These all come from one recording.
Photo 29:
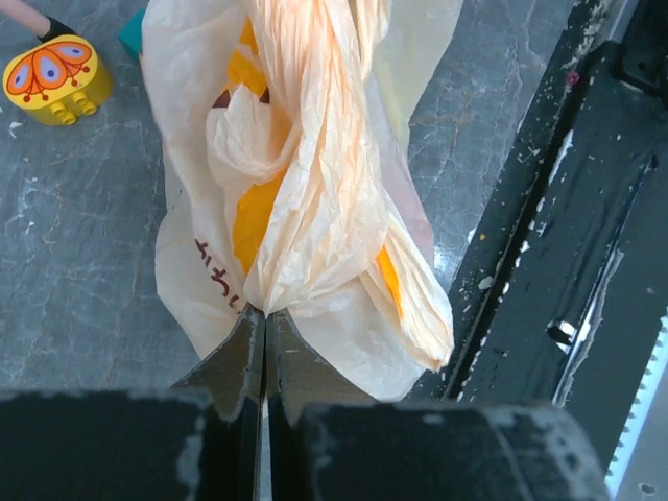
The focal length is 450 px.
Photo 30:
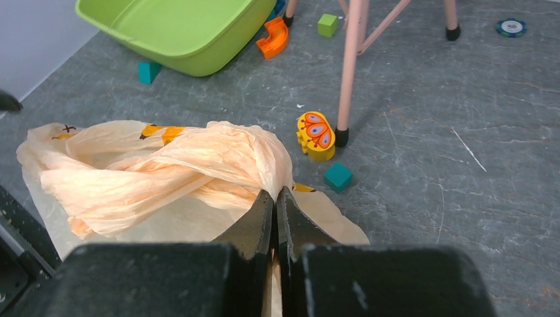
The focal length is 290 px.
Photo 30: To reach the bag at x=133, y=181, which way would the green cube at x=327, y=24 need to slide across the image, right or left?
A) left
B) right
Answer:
A) left
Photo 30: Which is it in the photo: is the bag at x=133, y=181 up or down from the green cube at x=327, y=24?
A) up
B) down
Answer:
B) down
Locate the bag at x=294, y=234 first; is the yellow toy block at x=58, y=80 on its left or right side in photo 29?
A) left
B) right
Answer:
A) left
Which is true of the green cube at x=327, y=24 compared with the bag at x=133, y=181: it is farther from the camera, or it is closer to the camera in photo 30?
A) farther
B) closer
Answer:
A) farther
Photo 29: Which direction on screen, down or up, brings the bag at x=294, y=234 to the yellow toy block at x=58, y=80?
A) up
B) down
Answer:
A) up
